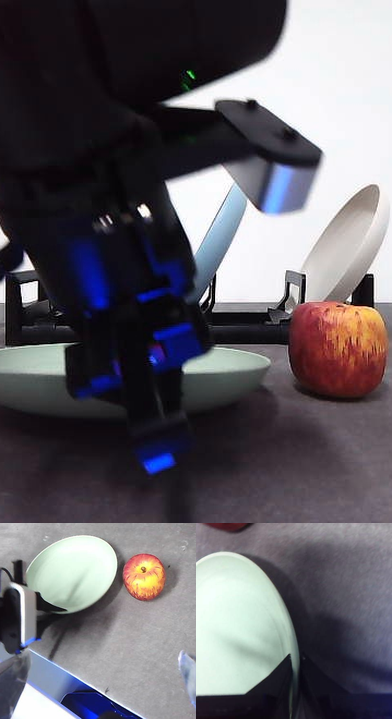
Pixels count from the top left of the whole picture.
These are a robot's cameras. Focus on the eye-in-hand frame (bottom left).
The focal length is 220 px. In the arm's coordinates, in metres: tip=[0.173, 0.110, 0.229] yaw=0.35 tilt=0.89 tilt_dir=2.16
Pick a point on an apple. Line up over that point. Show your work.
Apple: pixel (143, 576)
Going straight down, the gripper lands at: (146, 699)
Offset right in the image ≈ 0.018 m
Offset up in the image ≈ 0.173 m
Image right, in the arm's axes = (cos(yaw), sin(yaw)) = (cos(0.35), sin(0.35)) = (0.939, 0.343)
Image up, in the arm's axes = (-sin(yaw), cos(yaw)) = (-0.343, 0.939)
Move = offset right × image right + offset up × image up = 0.018 × (0.939, 0.343) + 0.173 × (-0.343, 0.939) = (-0.042, 0.169) m
New position = tip + move = (0.173, 0.110) + (-0.042, 0.169) = (0.131, 0.279) m
Distance to move = √((-0.042)² + 0.169²) = 0.174 m
Lined up before moving (within 0.02 m)? 0.174 ≥ 0.02, so no
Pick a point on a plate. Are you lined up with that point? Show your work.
Plate: pixel (75, 570)
Going straight down, the gripper lands at: (146, 699)
Offset right in the image ≈ -0.131 m
Offset up in the image ≈ 0.265 m
Image right, in the arm's axes = (cos(yaw), sin(yaw)) = (cos(0.35), sin(0.35)) = (0.939, 0.343)
Image up, in the arm's axes = (-sin(yaw), cos(yaw)) = (-0.343, 0.939)
Move = offset right × image right + offset up × image up = -0.131 × (0.939, 0.343) + 0.265 × (-0.343, 0.939) = (-0.214, 0.204) m
New position = tip + move = (0.173, 0.110) + (-0.214, 0.204) = (-0.041, 0.314) m
Distance to move = √((-0.214)² + 0.204²) = 0.296 m
Lined up (within 0.02 m)? 0.296 ≥ 0.02, so no
